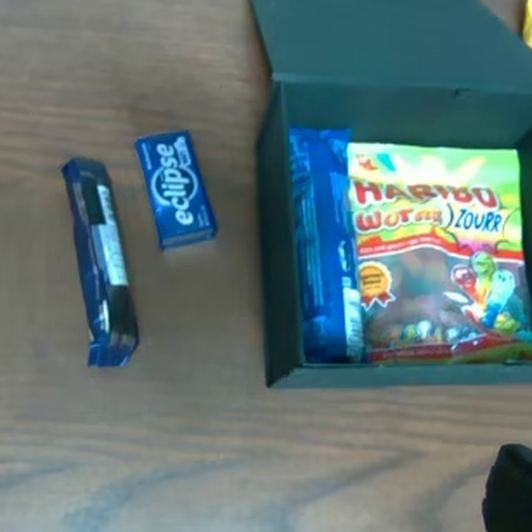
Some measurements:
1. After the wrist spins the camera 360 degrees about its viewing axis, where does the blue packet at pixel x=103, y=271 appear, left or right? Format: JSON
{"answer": "left"}
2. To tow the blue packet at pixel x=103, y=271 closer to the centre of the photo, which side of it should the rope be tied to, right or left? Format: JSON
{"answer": "right"}
